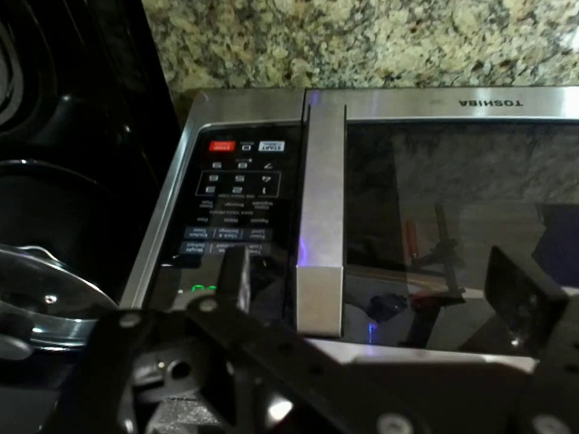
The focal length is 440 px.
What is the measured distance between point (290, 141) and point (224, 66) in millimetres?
118

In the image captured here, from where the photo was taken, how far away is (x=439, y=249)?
0.930ft

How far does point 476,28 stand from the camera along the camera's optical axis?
0.367 meters

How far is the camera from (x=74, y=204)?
443mm

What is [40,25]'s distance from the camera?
1.093ft

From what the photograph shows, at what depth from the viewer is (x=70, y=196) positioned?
445 mm

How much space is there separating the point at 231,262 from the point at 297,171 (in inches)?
7.77

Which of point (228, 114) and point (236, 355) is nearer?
point (236, 355)

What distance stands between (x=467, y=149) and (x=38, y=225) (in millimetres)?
380

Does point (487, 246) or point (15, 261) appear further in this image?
point (15, 261)

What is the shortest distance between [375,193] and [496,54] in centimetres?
18.3

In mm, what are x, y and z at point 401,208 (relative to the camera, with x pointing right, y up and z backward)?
(77, 6, -307)

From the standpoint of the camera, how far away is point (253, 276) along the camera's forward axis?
272 mm

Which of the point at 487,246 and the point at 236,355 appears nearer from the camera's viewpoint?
the point at 236,355

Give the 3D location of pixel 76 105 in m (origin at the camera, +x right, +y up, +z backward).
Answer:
(-0.190, 0.100, -0.394)

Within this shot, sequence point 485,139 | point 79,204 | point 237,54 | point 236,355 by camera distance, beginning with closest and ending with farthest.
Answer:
1. point 236,355
2. point 485,139
3. point 237,54
4. point 79,204

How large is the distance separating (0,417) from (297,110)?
520 mm

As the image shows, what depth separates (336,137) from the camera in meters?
0.291

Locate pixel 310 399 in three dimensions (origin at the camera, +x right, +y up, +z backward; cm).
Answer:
(0.4, -3.2, -7.7)

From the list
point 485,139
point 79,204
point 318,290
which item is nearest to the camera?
point 318,290

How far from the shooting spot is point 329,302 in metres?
0.232

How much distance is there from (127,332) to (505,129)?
0.333 meters

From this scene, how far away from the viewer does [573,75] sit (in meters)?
0.393
